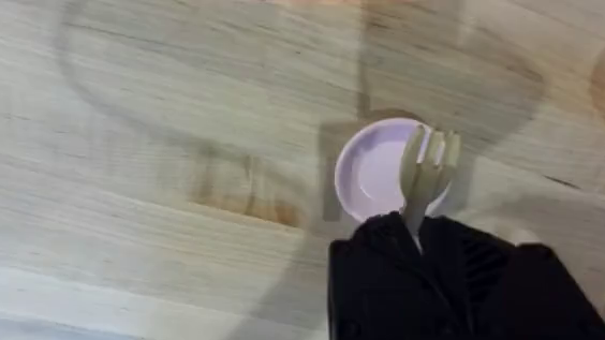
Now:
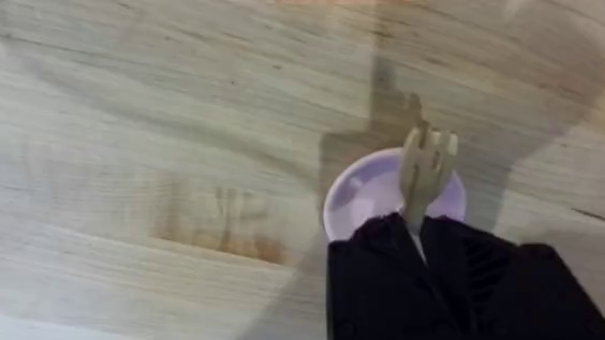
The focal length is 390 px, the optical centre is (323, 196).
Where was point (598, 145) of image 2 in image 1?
[559, 118]
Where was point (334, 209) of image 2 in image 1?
[341, 176]
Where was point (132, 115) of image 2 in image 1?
[180, 92]
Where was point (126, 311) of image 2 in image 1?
[159, 273]
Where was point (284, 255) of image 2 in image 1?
[299, 219]
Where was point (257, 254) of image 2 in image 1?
[277, 218]
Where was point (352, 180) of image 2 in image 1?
[357, 149]
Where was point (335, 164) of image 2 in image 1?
[343, 134]
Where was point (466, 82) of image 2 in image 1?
[448, 65]
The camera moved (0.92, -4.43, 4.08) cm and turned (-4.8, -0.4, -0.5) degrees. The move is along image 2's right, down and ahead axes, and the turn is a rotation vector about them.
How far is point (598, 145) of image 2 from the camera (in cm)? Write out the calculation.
In image 1: (559, 118)
Lens distortion: small
With the camera's turn undone = (559, 118) rotated by (4.8, 0.4, 0.5) degrees = (568, 85)
Parallax in y = 85 − 145 = -60 px
Pixels from centre = 85 − 196 = -111 px
Depth = (focal length × move down − pixels from centre × move ahead) ÷ parallax = (390 × (-4.43) − (-111) × 4.08) ÷ (-60) = (-1727.7 − (-452.88)) ÷ (-60) = -1274.82 ÷ (-60) = 21.2 cm
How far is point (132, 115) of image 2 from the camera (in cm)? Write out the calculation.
In image 1: (180, 92)
Lens distortion: small
With the camera's turn undone = (180, 92) rotated by (4.8, 0.4, 0.5) degrees = (180, 55)
Parallax in y = 55 − 115 = -60 px
Pixels from centre = 55 − 196 = -141 px
Depth = (focal length × move down − pixels from centre × move ahead) ÷ parallax = (390 × (-4.43) − (-141) × 4.08) ÷ (-60) = (-1727.7 − (-575.28)) ÷ (-60) = -1152.42 ÷ (-60) = 19.2 cm
